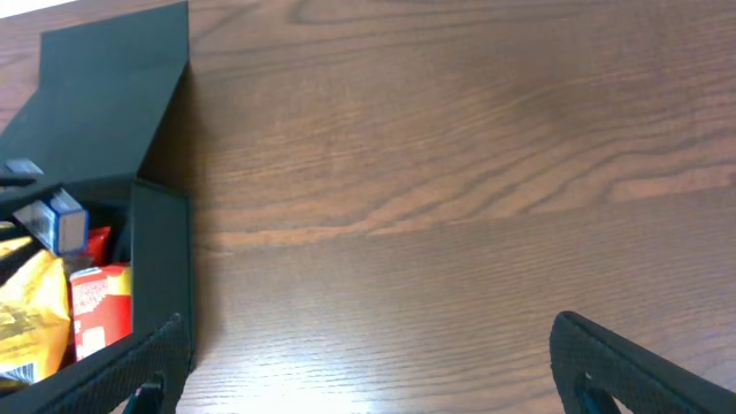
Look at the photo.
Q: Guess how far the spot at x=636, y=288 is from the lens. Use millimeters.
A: 320 mm
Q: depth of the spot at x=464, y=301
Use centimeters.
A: 34 cm
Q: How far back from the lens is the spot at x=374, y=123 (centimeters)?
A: 38 cm
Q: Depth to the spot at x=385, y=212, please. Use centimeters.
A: 36 cm
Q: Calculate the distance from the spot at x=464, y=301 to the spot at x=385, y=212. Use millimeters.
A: 110 mm
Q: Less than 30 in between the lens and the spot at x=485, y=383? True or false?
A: true
